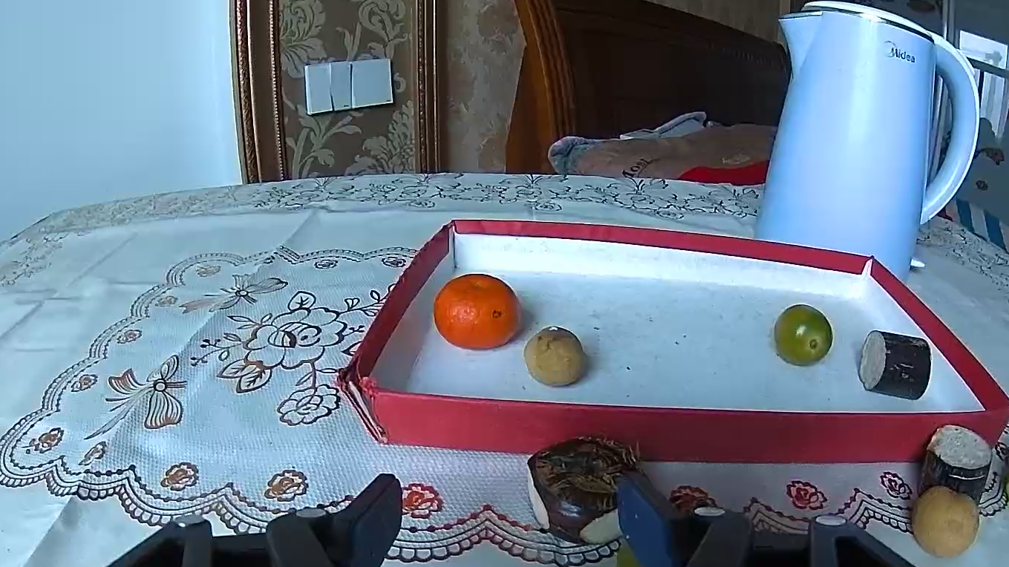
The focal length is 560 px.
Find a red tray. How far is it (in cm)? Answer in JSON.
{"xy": [664, 430], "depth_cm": 21.0}
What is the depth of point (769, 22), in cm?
206.5
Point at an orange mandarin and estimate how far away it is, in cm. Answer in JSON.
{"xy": [477, 312], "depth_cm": 27.8}
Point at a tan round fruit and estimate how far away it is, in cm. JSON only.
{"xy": [553, 356], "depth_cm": 25.4}
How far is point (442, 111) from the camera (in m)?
1.09
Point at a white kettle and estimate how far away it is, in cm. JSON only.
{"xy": [857, 133], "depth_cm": 34.6}
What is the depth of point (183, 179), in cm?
80.0
